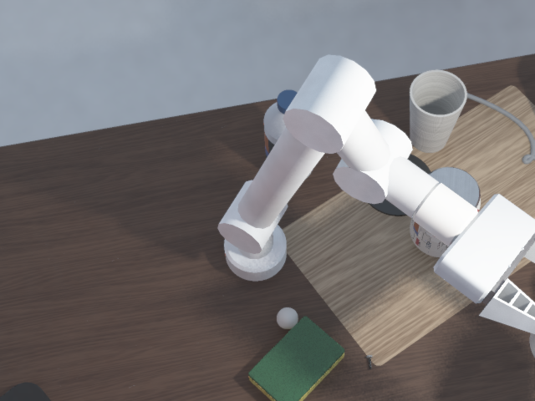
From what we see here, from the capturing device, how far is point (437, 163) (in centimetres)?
135.4

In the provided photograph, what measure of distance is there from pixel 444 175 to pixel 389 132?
0.212 meters

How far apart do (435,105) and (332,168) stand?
169mm

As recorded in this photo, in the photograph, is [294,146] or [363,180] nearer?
[294,146]

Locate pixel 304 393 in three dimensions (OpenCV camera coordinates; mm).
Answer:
(45, 236, 1180)

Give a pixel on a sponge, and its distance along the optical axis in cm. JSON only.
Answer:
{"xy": [297, 362], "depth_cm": 119.6}

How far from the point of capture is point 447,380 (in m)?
1.206

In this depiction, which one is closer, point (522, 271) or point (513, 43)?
point (522, 271)

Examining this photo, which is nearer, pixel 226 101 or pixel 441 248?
pixel 441 248

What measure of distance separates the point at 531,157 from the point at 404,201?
40.4 centimetres

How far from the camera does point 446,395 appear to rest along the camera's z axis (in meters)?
1.196

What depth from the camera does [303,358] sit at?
3.933ft

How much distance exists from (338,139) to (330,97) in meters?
0.039

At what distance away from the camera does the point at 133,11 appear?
254.0cm

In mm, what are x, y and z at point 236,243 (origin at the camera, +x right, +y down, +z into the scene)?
(-39, 54, 1205)

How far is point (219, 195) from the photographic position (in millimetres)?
1340

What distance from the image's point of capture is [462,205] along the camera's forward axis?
3.292ft

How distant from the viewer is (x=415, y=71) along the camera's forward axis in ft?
7.950
